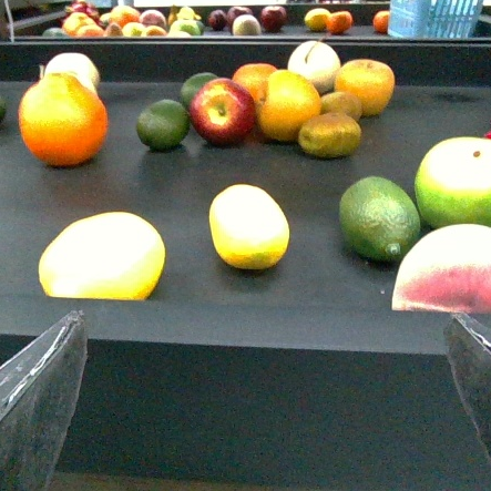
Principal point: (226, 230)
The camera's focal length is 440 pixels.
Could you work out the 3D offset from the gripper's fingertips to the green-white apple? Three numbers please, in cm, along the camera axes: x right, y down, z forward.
(18.2, -6.1, 23.9)
